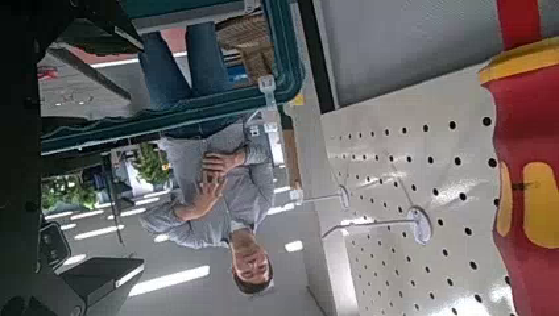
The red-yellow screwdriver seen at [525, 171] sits 0.09 m from the camera.
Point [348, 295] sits 2.29 m from the camera.
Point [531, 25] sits 0.10 m from the camera.
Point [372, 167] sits 0.35 m from the camera.
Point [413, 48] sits 0.28 m from the camera.
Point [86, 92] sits 0.95 m from the camera.
